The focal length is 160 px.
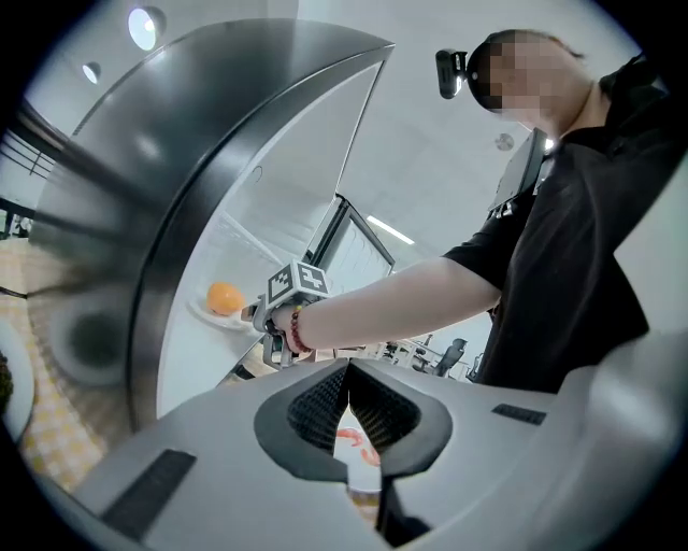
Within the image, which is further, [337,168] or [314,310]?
[337,168]

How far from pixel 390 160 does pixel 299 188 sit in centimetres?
311.8

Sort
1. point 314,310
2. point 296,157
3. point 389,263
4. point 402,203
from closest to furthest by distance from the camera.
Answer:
point 314,310, point 296,157, point 389,263, point 402,203

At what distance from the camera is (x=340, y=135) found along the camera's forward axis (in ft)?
0.748

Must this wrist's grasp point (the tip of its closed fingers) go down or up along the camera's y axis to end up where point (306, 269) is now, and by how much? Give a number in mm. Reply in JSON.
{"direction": "up", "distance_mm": 65}

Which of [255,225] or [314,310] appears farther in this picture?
[255,225]

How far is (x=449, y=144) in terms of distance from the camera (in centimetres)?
186.7

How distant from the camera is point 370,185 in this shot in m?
3.439

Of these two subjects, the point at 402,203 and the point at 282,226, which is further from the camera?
the point at 402,203

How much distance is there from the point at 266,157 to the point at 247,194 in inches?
4.12

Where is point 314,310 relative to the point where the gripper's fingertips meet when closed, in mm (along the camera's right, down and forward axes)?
(-50, -9, 98)

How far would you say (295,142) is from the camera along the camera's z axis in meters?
0.264

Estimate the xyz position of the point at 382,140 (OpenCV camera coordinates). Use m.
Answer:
(0.619, -2.391, 2.308)

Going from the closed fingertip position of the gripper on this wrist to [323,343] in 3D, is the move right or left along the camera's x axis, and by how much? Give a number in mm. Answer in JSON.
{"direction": "left", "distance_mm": 40}

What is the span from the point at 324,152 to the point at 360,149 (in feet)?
10.595

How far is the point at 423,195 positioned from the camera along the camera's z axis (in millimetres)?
3079

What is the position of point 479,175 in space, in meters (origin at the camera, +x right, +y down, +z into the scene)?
(2.279, -1.733, 2.039)

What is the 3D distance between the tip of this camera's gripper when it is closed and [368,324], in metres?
0.070

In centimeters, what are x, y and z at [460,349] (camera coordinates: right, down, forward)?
(172.4, 109.4, 204.3)

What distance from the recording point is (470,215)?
2874 millimetres

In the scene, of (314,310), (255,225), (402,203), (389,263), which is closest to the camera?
(314,310)

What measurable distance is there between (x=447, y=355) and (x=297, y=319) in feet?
8.899

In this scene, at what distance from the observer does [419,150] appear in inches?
86.62

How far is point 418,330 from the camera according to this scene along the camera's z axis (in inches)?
6.86

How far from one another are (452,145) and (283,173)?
9.723 ft

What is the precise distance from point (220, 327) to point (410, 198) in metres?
3.954

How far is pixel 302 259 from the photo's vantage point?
1.401ft
